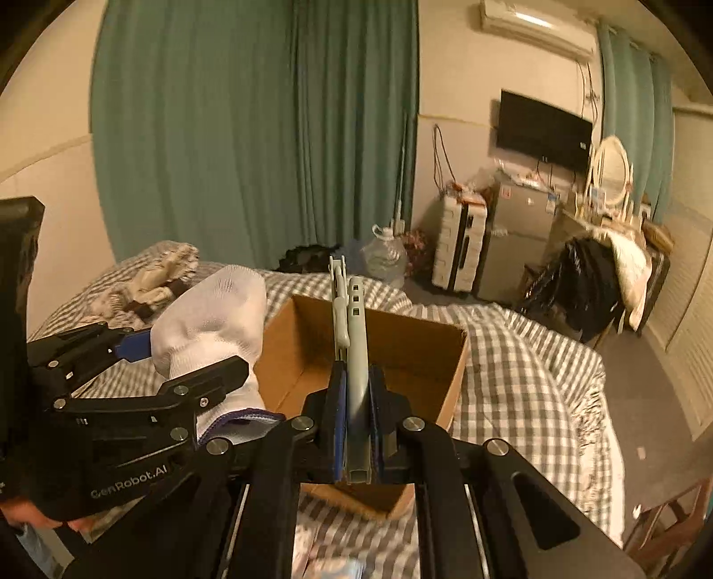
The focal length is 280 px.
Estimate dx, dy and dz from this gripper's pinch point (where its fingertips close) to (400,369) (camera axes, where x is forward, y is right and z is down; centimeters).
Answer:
(20.7, 5.5, 5.2)

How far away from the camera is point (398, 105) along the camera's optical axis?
5.273ft

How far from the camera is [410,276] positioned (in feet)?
6.17

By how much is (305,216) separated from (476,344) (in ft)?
6.80

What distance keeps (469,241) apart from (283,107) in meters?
1.59

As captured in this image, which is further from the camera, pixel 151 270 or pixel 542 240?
pixel 542 240

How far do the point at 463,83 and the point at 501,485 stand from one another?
2.10 meters

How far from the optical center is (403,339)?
0.955 feet

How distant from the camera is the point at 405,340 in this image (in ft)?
0.95

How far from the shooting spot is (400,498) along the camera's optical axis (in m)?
0.16

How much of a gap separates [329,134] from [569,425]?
7.092 ft

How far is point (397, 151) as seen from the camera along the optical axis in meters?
1.80

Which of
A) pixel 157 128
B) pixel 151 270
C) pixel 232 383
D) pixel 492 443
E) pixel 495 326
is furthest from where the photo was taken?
pixel 157 128

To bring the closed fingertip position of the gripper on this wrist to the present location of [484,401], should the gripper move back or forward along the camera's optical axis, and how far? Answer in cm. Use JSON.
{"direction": "forward", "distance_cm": 14.5}

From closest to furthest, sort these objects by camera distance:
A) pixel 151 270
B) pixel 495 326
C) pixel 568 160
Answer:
pixel 495 326 → pixel 151 270 → pixel 568 160

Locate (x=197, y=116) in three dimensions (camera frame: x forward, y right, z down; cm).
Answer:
(92.3, -74.9, -86.4)

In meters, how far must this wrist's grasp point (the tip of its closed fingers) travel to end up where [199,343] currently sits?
0.09

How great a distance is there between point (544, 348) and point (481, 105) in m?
1.78

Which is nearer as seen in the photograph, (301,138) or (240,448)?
(240,448)

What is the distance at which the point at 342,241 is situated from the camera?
2243 millimetres

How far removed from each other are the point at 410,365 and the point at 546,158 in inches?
75.82

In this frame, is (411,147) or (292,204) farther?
(292,204)

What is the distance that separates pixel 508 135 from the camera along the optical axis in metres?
1.39

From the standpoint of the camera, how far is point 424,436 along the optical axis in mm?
72

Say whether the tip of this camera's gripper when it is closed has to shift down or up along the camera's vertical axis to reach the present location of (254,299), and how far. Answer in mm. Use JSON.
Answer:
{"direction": "up", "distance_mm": 36}

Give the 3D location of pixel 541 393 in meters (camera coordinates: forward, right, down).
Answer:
(0.242, 0.205, 0.105)

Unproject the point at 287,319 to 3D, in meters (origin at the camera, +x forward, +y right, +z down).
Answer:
(0.339, -0.086, 0.026)
